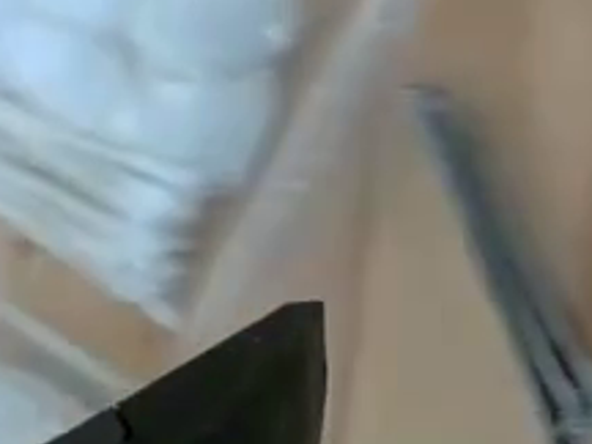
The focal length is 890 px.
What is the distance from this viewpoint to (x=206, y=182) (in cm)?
17.8

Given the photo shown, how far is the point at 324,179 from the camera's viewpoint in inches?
7.23

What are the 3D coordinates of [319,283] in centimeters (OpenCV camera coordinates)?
(0.6, 1.3, 18.8)

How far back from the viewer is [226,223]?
0.193 m

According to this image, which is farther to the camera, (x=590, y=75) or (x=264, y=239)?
(x=264, y=239)

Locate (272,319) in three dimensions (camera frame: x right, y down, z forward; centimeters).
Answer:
(-0.2, 1.1, 10.3)

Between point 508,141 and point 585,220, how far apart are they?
0.071 ft

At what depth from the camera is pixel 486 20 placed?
0.546 feet

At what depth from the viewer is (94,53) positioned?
0.565 feet

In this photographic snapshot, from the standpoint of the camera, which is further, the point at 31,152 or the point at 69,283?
the point at 69,283

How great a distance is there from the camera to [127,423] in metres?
0.077

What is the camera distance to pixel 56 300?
21.0 centimetres

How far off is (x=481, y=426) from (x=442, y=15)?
8.4 centimetres

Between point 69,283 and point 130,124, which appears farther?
point 69,283

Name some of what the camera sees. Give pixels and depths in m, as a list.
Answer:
- thin silvery-grey tube (511, 275): 0.164 m

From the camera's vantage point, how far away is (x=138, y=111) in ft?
0.566

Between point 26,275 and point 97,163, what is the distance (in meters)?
0.046
